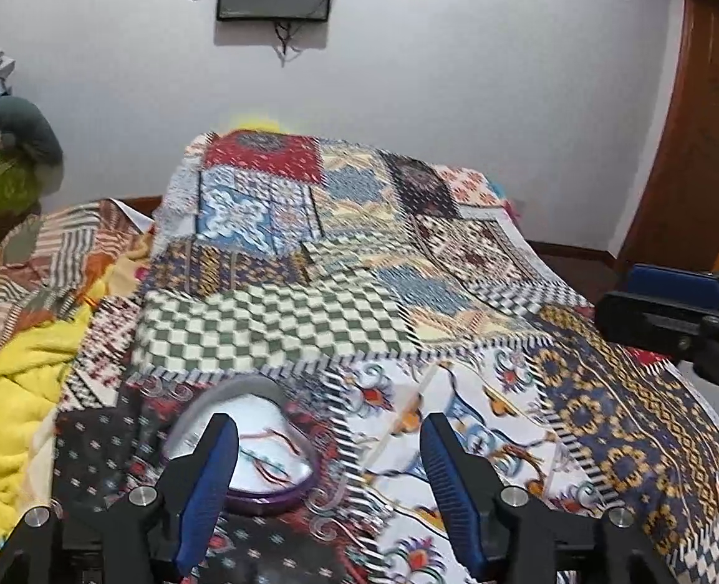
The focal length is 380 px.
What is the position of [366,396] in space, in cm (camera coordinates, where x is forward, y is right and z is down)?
(30.0, 0.6, 8.4)

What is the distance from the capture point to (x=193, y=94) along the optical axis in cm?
123.2

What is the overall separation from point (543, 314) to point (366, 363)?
0.273 meters

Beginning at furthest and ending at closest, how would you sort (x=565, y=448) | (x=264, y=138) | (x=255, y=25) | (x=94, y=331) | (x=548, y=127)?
(x=548, y=127) → (x=255, y=25) → (x=264, y=138) → (x=94, y=331) → (x=565, y=448)

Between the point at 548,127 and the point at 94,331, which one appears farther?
the point at 548,127

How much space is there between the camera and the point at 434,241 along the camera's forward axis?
713 millimetres

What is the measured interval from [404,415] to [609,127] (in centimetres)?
211.6

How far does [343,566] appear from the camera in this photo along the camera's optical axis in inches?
7.41

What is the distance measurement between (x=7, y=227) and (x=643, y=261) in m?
2.844

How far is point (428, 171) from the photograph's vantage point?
0.873 meters

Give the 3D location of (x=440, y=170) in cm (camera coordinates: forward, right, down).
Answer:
(89.1, 19.9, -29.8)

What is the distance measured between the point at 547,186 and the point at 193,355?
6.426 ft

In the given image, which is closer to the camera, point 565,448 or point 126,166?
point 565,448

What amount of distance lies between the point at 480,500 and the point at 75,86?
1734 mm

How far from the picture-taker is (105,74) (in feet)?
3.488

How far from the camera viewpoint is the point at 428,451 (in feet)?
0.352

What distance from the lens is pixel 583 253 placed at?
6.852 ft

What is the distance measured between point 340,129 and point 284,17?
1.710ft

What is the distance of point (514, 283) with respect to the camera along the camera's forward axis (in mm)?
631

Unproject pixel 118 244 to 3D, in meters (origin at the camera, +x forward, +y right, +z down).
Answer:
(0.807, -0.590, -0.131)

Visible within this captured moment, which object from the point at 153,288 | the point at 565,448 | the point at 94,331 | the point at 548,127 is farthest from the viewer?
the point at 548,127

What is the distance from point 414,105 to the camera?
1.441 m

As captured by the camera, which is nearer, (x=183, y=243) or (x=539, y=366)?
(x=539, y=366)
